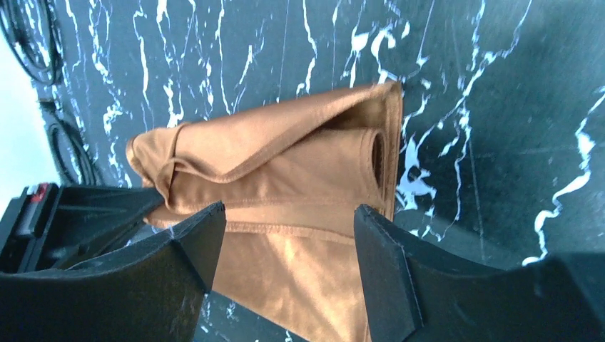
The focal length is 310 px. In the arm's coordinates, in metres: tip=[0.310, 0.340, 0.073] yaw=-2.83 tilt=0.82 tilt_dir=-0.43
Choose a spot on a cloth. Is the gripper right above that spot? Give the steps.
Cloth: pixel (292, 159)
Going straight down, the gripper lands at: (336, 182)
Gap right in the image ≈ -0.032 m
Gap up in the image ≈ 0.008 m
Image right, in the arm's axes = (cos(yaw), sin(yaw)) = (cos(-2.83), sin(-2.83)) = (-0.952, -0.307)
Image up, in the arm's axes = (-sin(yaw), cos(yaw)) = (0.307, -0.952)
Move = gap right · image right + gap up · image up = -0.032 · (-0.952, -0.307) + 0.008 · (0.307, -0.952) = (0.033, 0.002) m
Target = tip + move = (0.310, 0.340) + (0.033, 0.002) = (0.343, 0.342) m
Distance to move = √(0.033² + 0.002²) = 0.033 m
Lined up (within 0.02 m)? 0.033 ≥ 0.02, so no
